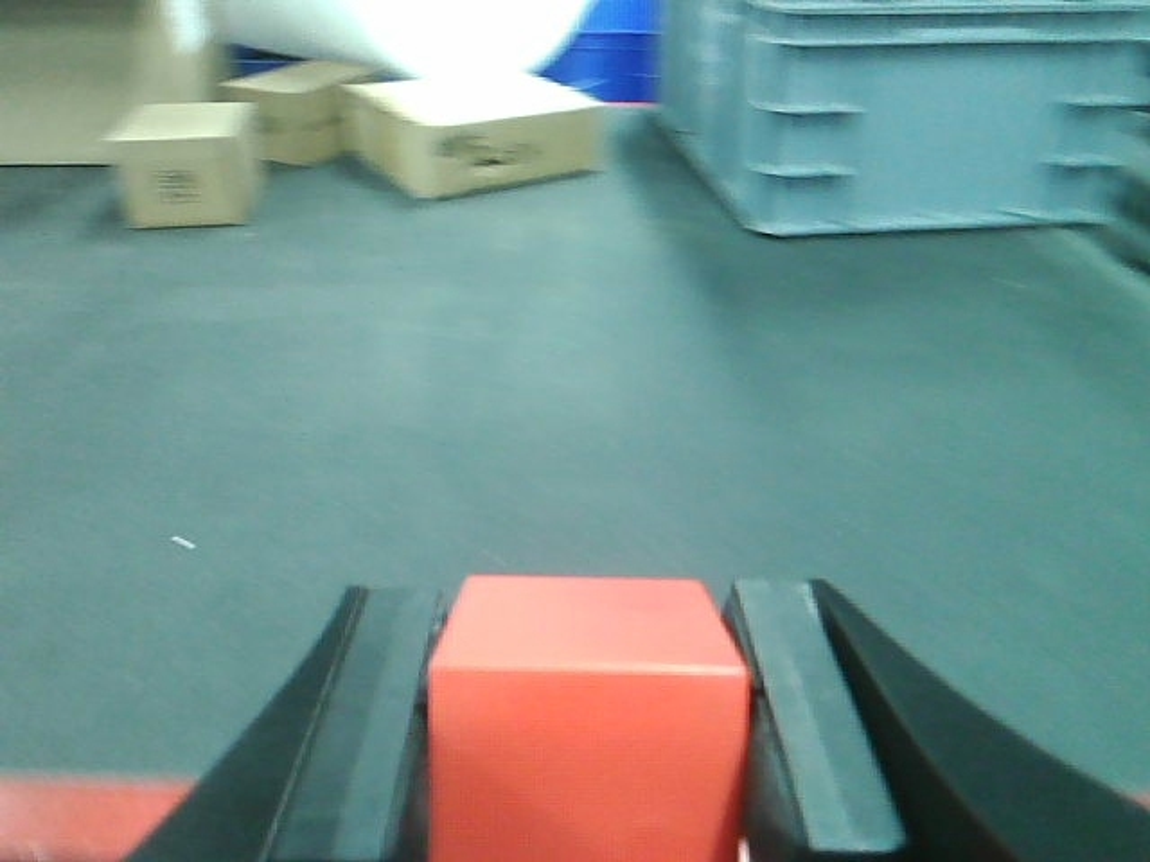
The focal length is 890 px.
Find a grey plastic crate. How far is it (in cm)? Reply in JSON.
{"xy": [865, 115], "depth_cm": 87.2}
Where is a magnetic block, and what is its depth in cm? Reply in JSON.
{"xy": [588, 699], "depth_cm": 9.0}
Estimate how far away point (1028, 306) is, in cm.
79.9
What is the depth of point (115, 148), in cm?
88.4
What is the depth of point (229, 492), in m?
0.57
